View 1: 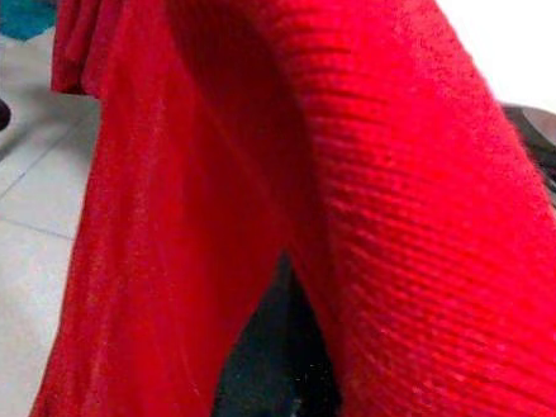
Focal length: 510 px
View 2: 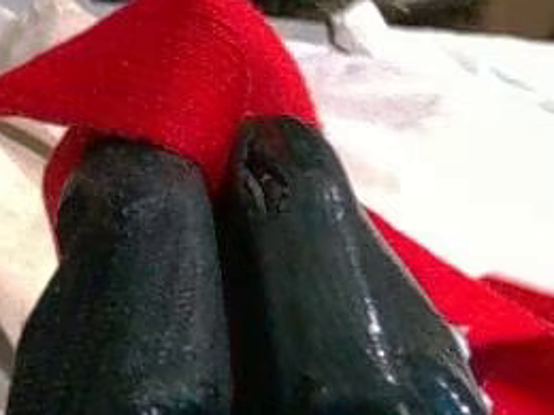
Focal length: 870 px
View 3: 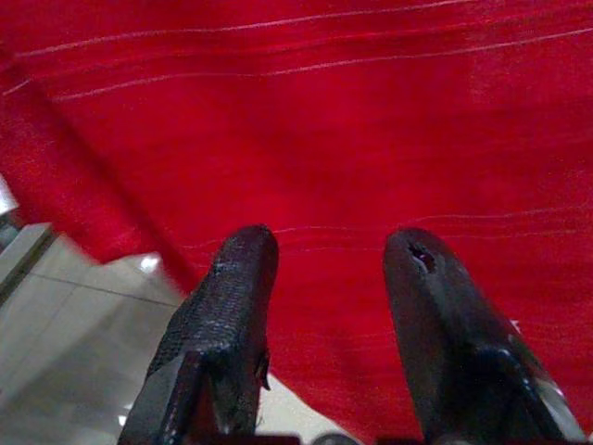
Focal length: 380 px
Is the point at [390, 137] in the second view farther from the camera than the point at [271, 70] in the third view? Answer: yes
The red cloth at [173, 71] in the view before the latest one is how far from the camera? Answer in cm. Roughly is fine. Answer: roughly 9 cm
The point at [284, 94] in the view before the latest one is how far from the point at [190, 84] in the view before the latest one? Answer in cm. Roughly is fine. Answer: roughly 1 cm
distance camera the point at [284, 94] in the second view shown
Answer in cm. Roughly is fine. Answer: roughly 9 cm
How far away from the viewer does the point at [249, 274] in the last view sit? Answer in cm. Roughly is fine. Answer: roughly 7 cm
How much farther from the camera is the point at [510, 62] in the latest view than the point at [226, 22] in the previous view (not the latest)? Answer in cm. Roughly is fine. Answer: 6 cm
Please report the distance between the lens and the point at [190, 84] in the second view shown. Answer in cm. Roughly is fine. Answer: roughly 8 cm
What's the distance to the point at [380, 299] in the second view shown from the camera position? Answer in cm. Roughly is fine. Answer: roughly 7 cm
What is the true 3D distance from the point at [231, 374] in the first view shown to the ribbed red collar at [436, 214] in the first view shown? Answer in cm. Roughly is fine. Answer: roughly 3 cm
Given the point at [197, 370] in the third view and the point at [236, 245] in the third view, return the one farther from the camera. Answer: the point at [236, 245] in the third view
